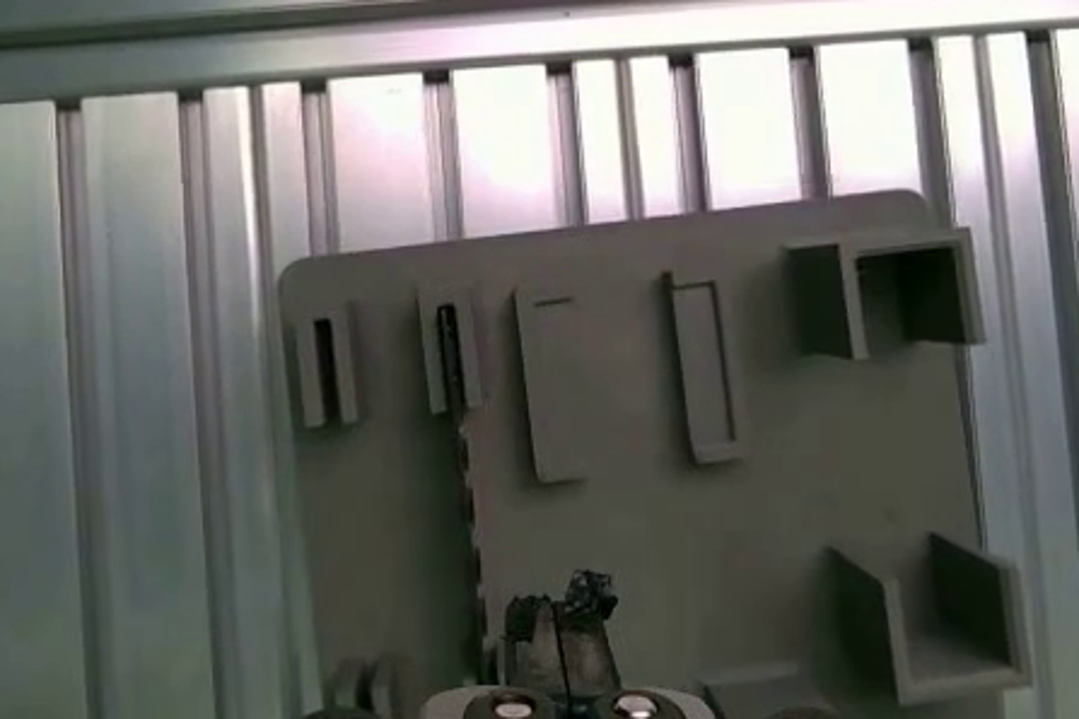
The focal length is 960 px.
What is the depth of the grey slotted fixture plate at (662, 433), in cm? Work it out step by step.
Physical span ≈ 20.6 cm
Edge pixels: (312, 556), (969, 480)
Span in the image = √((969 - 312)² + (556 - 480)²) = 661 px
Distance from the camera = focal length · physical span / span in the image = 960 · 20.6 / 661 = 29.9 cm
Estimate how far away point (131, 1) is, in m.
0.306
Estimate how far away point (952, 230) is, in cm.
26.4
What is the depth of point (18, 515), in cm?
29.5
